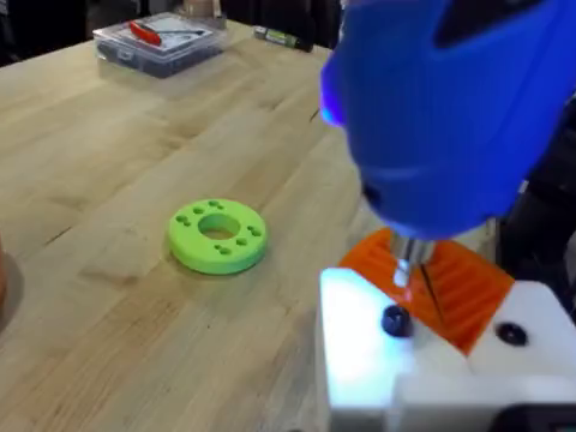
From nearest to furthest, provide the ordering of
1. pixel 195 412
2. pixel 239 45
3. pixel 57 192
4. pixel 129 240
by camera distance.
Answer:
pixel 195 412, pixel 129 240, pixel 57 192, pixel 239 45

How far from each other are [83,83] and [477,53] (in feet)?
2.209

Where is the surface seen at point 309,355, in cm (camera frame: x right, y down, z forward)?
(1.6, 10.6, 33.1)

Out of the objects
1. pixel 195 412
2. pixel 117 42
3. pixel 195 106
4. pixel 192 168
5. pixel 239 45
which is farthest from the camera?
pixel 239 45

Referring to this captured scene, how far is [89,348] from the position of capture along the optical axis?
0.309 meters

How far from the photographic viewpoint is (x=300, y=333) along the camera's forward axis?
346 millimetres

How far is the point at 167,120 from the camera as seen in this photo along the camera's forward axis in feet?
1.933

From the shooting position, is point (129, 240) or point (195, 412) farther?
point (129, 240)

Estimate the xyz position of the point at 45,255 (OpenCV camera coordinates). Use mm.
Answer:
(-203, 33, 372)

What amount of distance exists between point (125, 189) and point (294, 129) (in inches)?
10.46

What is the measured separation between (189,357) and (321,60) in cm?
72.1

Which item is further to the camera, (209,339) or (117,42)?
(117,42)

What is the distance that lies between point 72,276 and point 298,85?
0.525m

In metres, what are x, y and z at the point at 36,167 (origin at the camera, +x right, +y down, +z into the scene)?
(-0.262, -0.051, 0.465)

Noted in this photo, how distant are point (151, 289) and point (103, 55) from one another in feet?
1.693

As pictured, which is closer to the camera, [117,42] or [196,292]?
[196,292]

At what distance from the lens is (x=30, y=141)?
0.501 m

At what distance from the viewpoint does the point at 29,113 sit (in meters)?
0.548

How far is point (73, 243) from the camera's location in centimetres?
38.7

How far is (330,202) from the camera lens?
0.498 meters

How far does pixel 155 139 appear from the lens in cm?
54.6

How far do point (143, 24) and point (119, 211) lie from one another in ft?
1.485

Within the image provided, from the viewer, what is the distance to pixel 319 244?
0.436 metres
